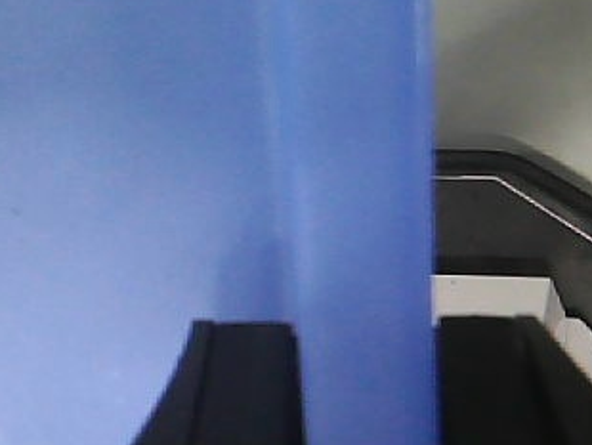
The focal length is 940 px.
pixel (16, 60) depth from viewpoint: 139 mm
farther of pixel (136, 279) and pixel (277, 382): Pixel (136, 279)
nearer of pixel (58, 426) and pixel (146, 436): Pixel (146, 436)
